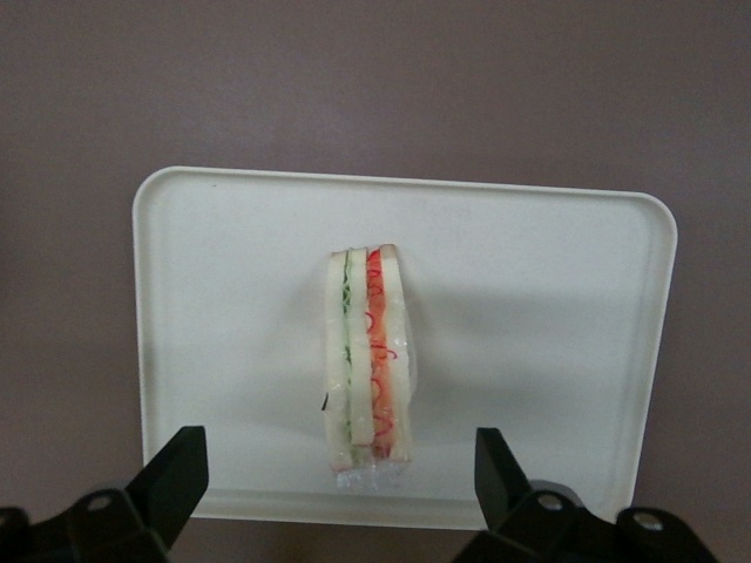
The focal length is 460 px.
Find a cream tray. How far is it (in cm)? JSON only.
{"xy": [224, 304], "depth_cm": 33.4}
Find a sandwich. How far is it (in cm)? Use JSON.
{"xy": [370, 358], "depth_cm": 27.4}
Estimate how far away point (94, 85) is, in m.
0.308
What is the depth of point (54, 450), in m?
0.354
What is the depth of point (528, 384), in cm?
34.6
